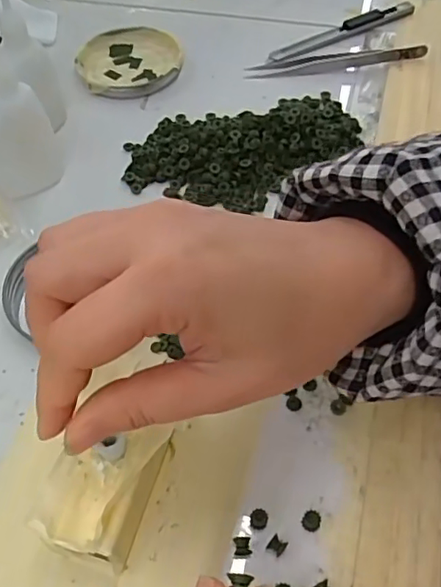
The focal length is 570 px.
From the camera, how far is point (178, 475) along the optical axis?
25.2cm

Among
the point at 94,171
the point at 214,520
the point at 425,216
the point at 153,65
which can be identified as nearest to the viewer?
the point at 425,216

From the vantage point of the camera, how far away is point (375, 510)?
0.244 meters

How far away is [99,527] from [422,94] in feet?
1.198

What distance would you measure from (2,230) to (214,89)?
20.5 cm

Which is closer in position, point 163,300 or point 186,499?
point 163,300

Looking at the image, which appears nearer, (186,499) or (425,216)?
(425,216)

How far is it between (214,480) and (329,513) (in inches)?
2.01

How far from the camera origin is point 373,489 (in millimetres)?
249

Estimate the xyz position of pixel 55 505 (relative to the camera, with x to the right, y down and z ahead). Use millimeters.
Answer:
(-64, 82, 210)

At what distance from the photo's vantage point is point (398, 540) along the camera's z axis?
0.776ft

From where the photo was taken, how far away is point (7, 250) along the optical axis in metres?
0.321

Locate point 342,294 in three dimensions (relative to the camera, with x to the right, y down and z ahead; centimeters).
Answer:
(4.0, 0.1, 19.2)

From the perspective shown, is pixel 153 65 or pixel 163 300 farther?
pixel 153 65

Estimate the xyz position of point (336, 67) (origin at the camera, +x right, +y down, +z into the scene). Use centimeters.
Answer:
(8.4, -16.5, 43.1)

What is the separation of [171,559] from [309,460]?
75mm

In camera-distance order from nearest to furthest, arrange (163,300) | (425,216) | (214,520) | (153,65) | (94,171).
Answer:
(163,300) → (425,216) → (214,520) → (94,171) → (153,65)

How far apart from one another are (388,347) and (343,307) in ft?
0.152

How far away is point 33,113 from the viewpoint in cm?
32.8

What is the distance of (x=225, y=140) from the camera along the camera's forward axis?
0.363 meters

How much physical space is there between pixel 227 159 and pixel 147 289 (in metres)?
0.208

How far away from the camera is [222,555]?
0.231 metres

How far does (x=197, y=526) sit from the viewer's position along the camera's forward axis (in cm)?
23.9
